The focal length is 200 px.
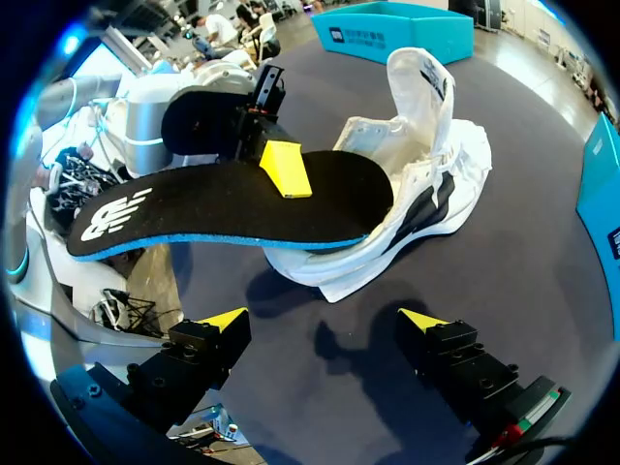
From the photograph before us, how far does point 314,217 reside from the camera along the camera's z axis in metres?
0.117

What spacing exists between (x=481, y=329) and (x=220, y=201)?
26.2cm

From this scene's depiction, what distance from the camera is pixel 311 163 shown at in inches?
5.58

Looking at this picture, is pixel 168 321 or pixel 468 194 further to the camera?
pixel 168 321

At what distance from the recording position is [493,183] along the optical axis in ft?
0.639

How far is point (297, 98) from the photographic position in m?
0.370

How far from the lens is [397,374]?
171mm

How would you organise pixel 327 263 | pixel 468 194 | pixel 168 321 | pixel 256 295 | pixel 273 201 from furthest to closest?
pixel 168 321
pixel 256 295
pixel 468 194
pixel 327 263
pixel 273 201

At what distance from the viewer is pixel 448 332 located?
2.75 inches

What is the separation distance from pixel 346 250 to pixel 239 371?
237mm

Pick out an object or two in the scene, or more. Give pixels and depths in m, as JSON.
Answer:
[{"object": "black insole", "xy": [223, 208], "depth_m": 0.094}, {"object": "white shoe", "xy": [426, 183], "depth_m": 0.130}]

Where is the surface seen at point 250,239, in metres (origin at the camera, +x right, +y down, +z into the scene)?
(-0.034, 0.001, 0.091)

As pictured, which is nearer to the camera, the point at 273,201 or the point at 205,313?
the point at 273,201

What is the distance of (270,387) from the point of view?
0.204 metres

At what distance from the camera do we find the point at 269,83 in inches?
5.07

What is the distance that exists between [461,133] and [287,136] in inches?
7.64

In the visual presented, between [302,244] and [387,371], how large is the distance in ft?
0.572

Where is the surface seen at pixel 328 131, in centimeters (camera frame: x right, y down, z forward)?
(0.9, -17.6, 30.3)
